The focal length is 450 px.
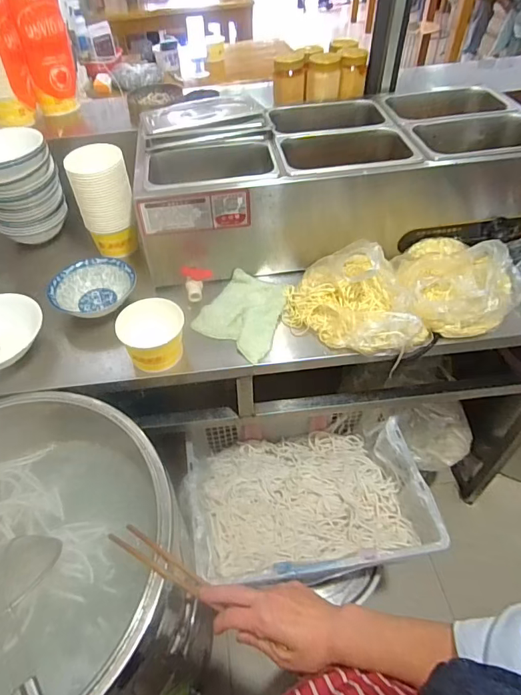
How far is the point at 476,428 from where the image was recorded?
4.818ft

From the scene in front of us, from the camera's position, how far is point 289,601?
496mm

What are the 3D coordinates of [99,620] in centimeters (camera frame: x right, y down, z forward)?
(-24.2, 40.3, 67.6)

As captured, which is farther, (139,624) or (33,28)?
(33,28)

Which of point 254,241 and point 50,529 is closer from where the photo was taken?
point 50,529

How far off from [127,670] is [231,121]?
3.235 feet

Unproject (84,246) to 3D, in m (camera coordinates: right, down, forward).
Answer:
(-0.467, -0.270, 1.128)

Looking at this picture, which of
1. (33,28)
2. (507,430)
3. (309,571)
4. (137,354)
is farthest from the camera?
(507,430)

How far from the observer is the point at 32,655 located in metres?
0.634

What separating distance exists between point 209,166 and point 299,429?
657 mm

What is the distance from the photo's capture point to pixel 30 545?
65.9 centimetres

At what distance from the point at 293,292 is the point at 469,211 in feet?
1.545

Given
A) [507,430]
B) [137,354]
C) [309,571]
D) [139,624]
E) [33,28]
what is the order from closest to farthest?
[139,624] < [137,354] < [309,571] < [33,28] < [507,430]

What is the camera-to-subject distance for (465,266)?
0.852 meters

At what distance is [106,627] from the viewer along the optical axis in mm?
672

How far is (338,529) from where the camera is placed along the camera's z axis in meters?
0.983

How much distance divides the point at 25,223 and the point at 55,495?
2.076 ft

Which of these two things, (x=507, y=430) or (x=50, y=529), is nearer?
(x=50, y=529)

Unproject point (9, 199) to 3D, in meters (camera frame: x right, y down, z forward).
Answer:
(-0.572, -0.338, 0.949)

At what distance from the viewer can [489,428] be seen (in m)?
1.442

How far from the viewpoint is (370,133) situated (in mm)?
926

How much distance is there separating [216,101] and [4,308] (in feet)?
2.129

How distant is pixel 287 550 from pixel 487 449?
0.810m
